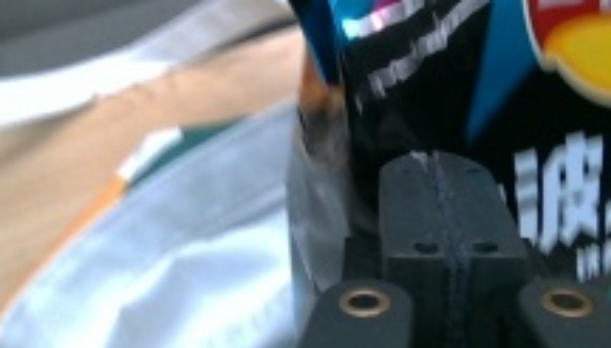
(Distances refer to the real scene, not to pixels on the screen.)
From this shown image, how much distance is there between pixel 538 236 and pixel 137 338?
0.137 metres

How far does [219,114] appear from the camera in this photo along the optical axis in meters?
0.335

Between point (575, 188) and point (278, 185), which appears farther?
point (278, 185)

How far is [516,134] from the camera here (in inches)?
3.83

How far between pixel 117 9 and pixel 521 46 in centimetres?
153.5

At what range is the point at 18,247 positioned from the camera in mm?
282

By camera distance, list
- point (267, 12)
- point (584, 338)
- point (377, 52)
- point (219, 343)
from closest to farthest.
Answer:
1. point (584, 338)
2. point (377, 52)
3. point (219, 343)
4. point (267, 12)

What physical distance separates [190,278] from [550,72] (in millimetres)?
152

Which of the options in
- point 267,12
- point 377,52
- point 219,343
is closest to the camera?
point 377,52

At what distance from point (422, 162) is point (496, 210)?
0.016 m

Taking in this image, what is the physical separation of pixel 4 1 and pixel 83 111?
4.592 feet

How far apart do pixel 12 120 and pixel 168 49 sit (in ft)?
0.295

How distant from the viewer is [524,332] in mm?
66

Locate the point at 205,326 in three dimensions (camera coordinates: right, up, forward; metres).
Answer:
(-0.033, -0.052, 0.212)

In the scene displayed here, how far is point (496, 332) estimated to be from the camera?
0.076m

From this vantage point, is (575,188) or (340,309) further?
(575,188)

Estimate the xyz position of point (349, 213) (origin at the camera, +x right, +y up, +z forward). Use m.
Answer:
(0.008, -0.007, 0.105)

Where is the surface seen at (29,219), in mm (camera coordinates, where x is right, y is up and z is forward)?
(-125, -21, 293)

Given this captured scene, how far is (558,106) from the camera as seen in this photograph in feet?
0.316

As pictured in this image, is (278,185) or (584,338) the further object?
(278,185)

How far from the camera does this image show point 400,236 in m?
0.080

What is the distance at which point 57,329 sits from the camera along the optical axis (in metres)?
0.183

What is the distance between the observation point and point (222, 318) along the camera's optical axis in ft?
0.701
